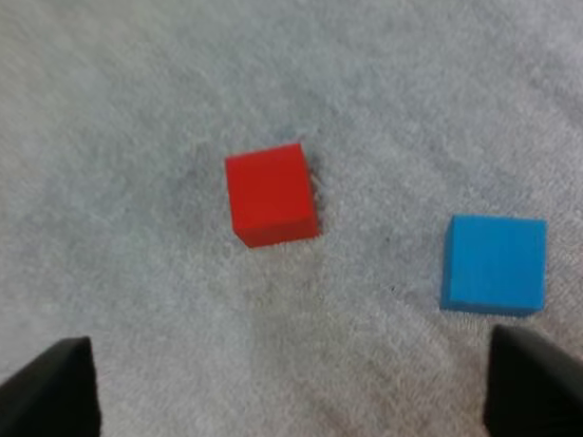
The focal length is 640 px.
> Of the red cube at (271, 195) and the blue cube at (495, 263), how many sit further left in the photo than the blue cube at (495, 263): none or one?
one
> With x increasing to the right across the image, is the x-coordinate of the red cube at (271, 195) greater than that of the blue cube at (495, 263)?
no
